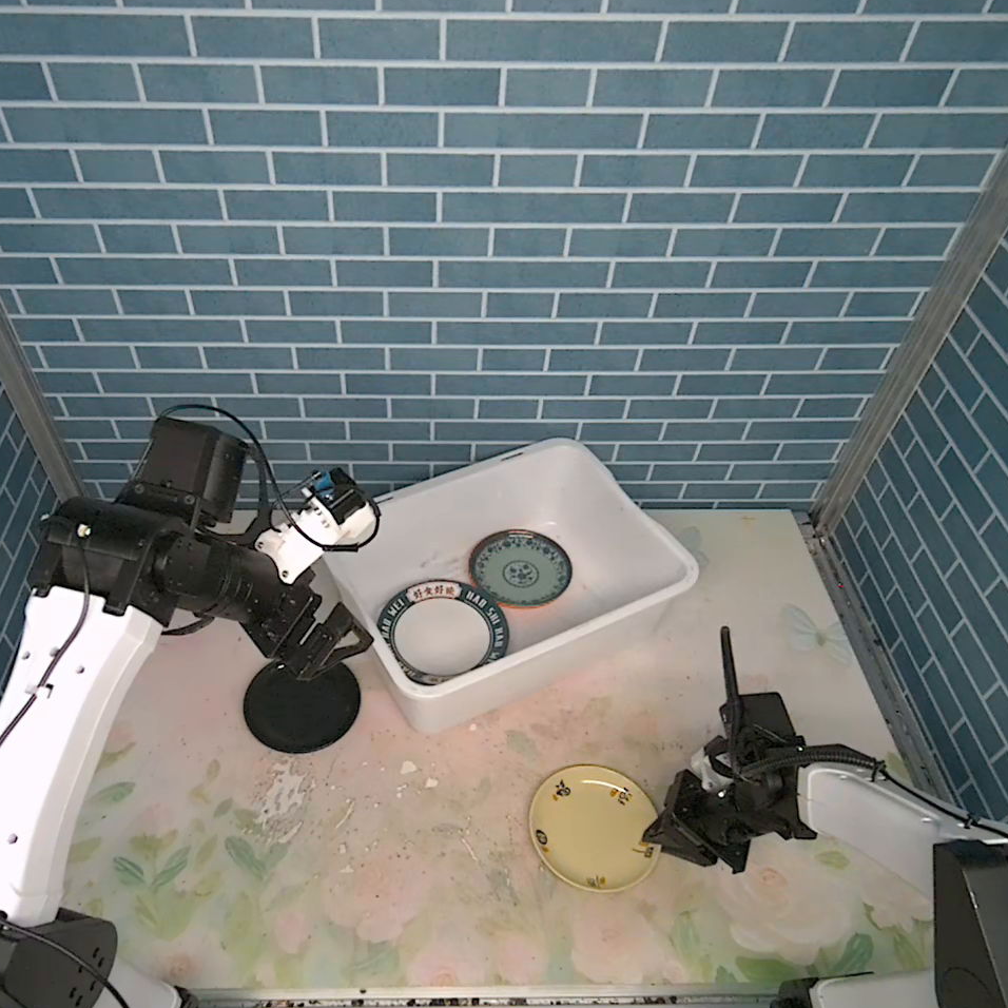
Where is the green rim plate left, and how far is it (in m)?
(439, 633), 1.068 m
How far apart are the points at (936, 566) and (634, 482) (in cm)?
42.1
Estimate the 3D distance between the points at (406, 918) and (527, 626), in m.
0.428
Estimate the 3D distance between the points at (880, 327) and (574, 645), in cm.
60.7
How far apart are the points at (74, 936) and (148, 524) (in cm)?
23.7
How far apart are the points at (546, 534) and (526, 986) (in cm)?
64.4
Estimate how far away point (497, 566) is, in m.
1.158
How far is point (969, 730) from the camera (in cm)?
95.0
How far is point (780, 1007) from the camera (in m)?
0.680
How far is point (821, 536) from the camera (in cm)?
127.5
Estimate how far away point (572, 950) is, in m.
0.822
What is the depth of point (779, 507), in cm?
124.9
